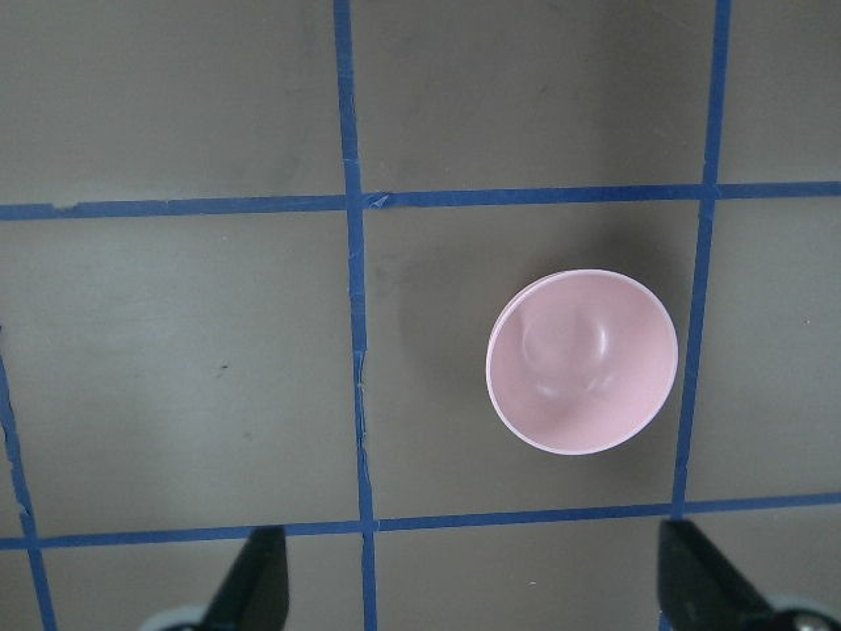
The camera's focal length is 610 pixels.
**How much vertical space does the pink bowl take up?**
Around 5.1 centimetres.

